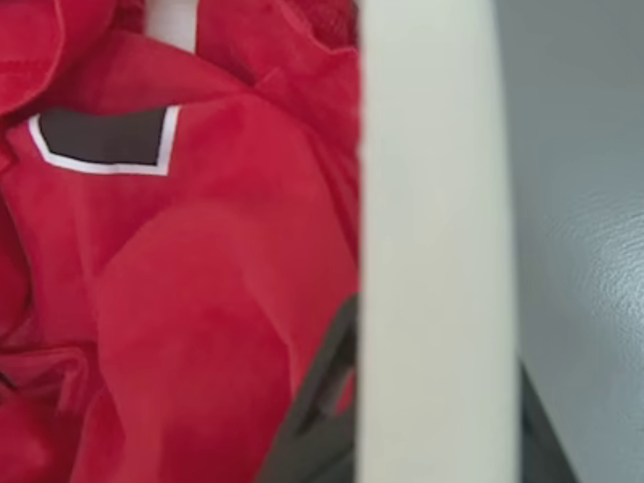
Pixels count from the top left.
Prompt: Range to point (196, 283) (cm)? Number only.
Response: 15.4

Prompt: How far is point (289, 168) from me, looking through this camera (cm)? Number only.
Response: 16.0

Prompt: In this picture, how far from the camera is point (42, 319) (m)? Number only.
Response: 0.212

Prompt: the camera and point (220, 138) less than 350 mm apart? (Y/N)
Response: Y.

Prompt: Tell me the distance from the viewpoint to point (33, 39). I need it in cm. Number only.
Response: 19.7

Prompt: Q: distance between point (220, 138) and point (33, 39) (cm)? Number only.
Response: 6.1

